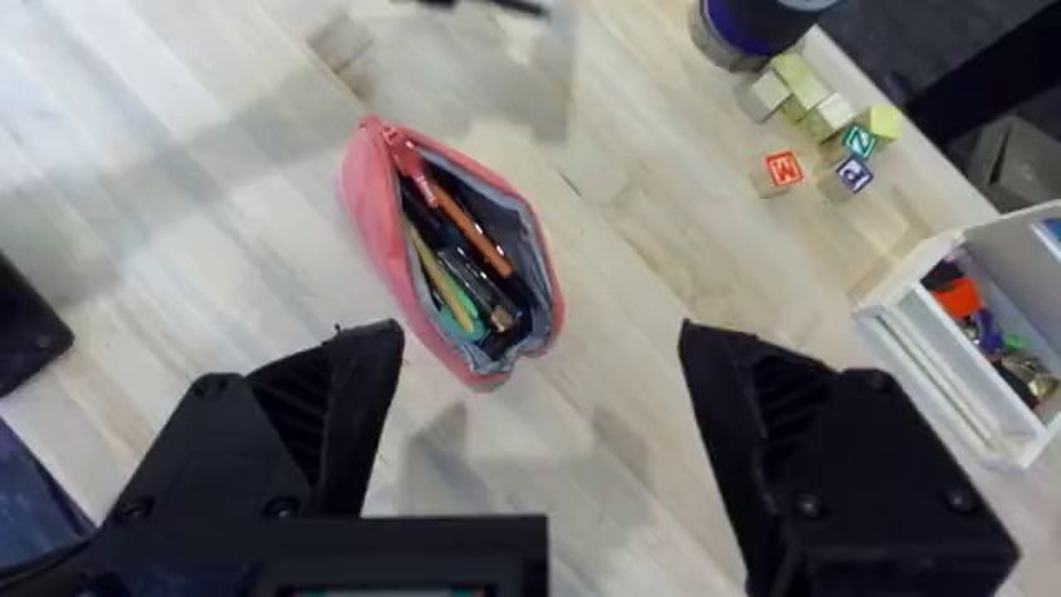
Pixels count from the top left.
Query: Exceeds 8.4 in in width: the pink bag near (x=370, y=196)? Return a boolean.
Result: false
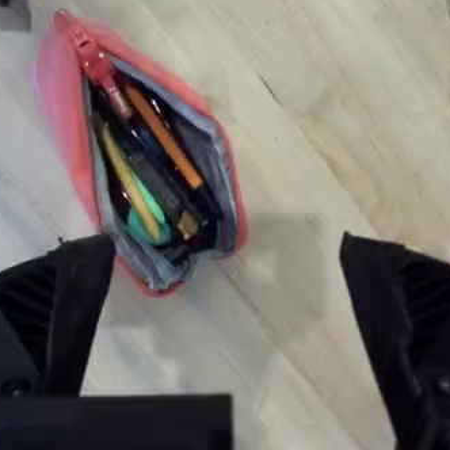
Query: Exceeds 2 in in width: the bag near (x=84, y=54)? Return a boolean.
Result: true
